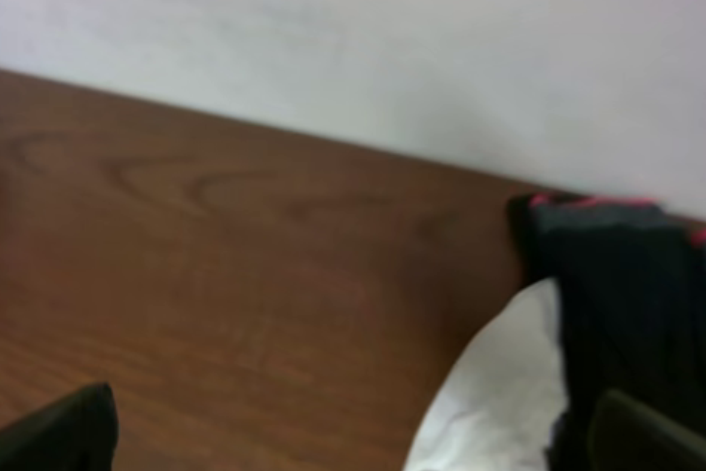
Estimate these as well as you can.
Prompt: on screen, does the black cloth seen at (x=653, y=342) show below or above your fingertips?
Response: Above.

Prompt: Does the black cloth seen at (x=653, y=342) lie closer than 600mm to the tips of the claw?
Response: Yes.

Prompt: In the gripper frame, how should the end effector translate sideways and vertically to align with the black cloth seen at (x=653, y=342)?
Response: Right by 239mm, down by 157mm.

